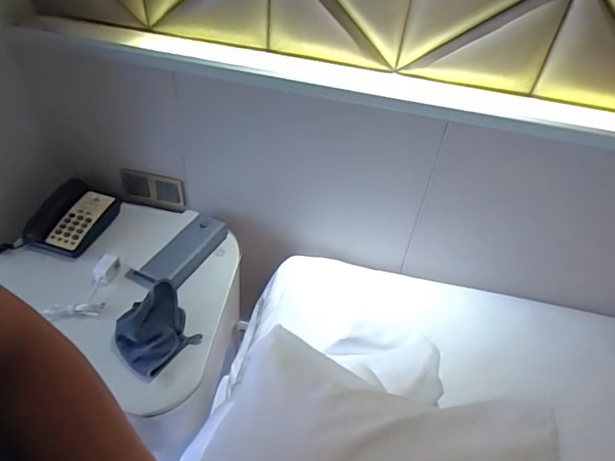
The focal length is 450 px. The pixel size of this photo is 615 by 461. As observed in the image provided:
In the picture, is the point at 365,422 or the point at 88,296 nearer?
the point at 365,422

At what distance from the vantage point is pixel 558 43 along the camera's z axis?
90.9 cm

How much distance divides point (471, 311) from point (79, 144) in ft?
3.686

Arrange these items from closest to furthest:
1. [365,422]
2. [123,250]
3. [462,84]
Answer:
[365,422], [462,84], [123,250]

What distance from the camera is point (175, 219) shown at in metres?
1.222

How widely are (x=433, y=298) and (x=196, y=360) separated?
586 mm

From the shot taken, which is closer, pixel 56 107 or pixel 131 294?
pixel 131 294

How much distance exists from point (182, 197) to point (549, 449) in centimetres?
100.6

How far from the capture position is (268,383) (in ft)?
1.982

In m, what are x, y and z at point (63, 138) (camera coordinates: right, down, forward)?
(-0.651, -0.246, 1.207)

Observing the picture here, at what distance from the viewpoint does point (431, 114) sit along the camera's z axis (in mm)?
919

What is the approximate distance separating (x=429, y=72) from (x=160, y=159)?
2.367ft

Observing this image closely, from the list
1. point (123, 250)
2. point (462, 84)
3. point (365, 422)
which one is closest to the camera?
point (365, 422)

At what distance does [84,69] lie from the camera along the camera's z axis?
111.8 cm

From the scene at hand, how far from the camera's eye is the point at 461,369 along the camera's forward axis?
103.3 centimetres

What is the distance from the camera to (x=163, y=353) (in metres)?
0.909

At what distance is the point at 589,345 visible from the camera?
1104mm

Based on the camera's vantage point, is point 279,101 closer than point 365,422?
No

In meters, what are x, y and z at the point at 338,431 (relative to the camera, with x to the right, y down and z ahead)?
(0.034, 0.221, 0.498)

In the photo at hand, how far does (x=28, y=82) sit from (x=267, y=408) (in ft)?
3.501

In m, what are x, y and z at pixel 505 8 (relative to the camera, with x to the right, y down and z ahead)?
(0.386, -0.432, 0.880)

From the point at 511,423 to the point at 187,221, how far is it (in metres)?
0.909

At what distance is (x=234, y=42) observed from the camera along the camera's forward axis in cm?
106.8
